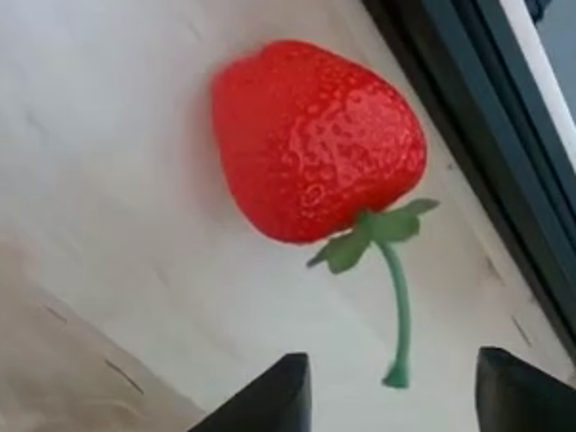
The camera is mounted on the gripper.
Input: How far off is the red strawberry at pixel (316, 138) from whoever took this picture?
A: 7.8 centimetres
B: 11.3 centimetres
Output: B
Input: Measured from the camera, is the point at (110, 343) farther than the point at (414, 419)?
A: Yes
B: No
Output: B
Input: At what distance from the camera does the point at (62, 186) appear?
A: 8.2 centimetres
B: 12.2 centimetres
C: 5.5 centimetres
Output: B
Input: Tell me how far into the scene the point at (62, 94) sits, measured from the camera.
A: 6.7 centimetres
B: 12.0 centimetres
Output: B
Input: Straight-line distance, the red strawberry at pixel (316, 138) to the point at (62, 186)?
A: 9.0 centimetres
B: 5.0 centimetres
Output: B
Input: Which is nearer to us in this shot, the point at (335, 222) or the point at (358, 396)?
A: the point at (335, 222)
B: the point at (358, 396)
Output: A
